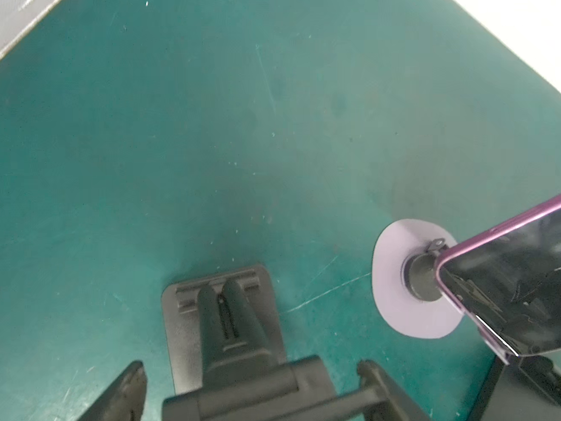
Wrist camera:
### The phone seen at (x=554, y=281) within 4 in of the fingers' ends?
No

